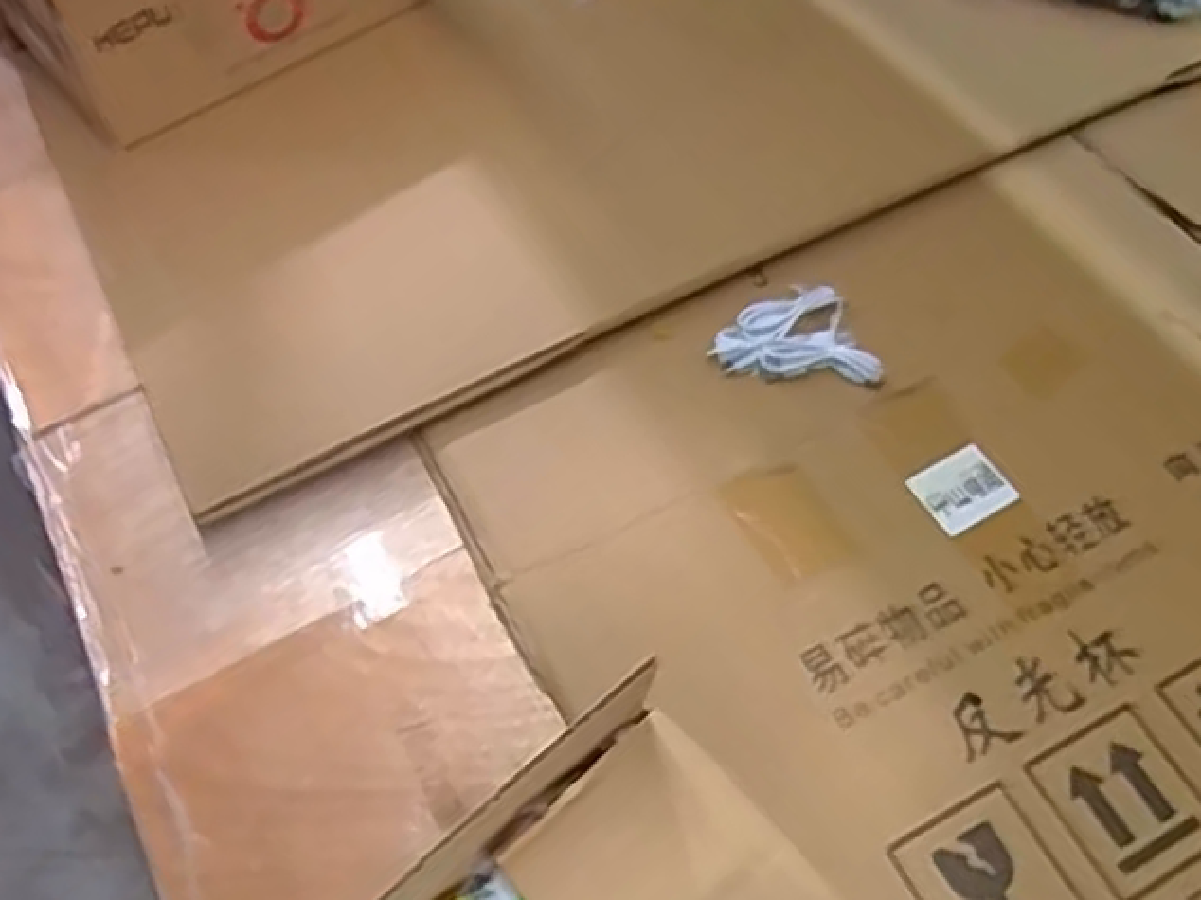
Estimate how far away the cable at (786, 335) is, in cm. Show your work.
Edge pixels: (709, 353), (882, 364)
Real span ≈ 10.3 cm
Apparent span = sqrt((882 - 709)^2 + (364 - 353)^2) = 173 px
Focal length ≈ 1170 px
Distance from the camera = focal length * real span / apparent span = 1170 * 10.3 / 173 = 69.7 cm
